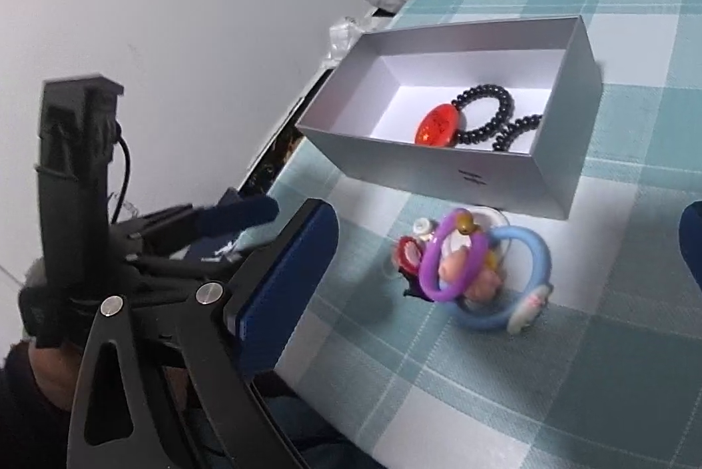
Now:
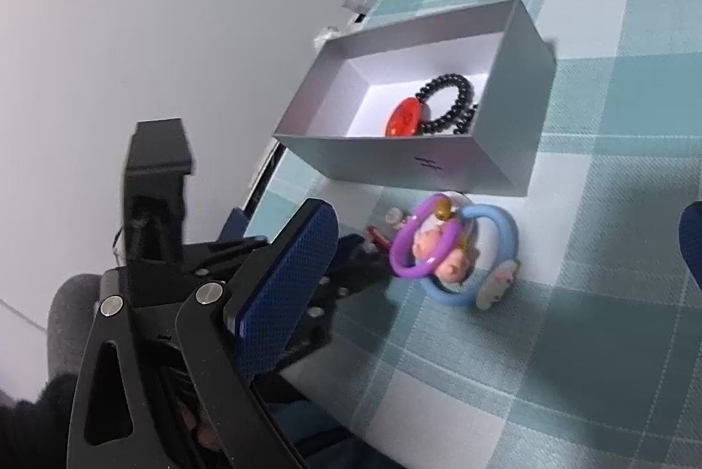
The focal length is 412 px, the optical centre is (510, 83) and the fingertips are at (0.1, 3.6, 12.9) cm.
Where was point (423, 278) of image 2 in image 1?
[450, 295]
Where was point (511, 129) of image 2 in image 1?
[562, 150]
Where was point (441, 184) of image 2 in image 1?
[480, 199]
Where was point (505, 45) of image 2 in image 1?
[566, 63]
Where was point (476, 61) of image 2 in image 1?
[522, 75]
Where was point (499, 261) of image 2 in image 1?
[532, 284]
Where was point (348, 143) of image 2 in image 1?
[376, 145]
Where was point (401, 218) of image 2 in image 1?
[430, 229]
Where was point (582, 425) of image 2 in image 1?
[609, 454]
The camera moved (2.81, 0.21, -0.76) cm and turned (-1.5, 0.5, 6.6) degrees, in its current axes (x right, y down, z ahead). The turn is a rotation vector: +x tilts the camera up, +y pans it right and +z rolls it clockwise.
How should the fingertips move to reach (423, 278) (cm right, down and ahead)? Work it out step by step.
Match in image 1: (450, 295)
Lens distortion: too large to triangulate
Estimated depth ~ 20.0 cm
Right of the camera ~ -4.7 cm
Down from the camera ~ 10.4 cm
Offset = (right, down, depth) - fingertips = (-4.7, 10.4, 20.0) - (0.1, 3.6, 12.9) = (-4.8, 6.8, 7.1) cm
Between the fingers? no
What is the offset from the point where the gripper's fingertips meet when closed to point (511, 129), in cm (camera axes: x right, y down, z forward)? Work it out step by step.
Match in image 1: (562, 150)
Lens distortion: small
With the camera's turn undone = (562, 150) rotated by (1.5, -0.5, -6.6) degrees = (565, 133)
Disparity in x = 565 - 511 = 54 px
Pixels from centre = 565 - 510 = 55 px
Depth = (focal length * move right - pixels from centre * move ahead) / disparity = (412 * 2.81 - 55 * (-0.76)) / 54 = (1157.72 - (-41.8)) / 54 = 1199.52 / 54 = 22.2 cm
Right of the camera = (x - centre x) * depth / focal length = (511 - 510) * 22.2 / 412 = 0.1 cm
Down from the camera = (y - centre y) * depth / focal length = (129 - 83) * 22.2 / 412 = 2.5 cm
Offset = (right, down, depth) - fingertips = (0.1, 2.5, 22.2) - (0.1, 3.6, 12.9) = (0.0, -1.1, 9.3) cm
Between the fingers? no
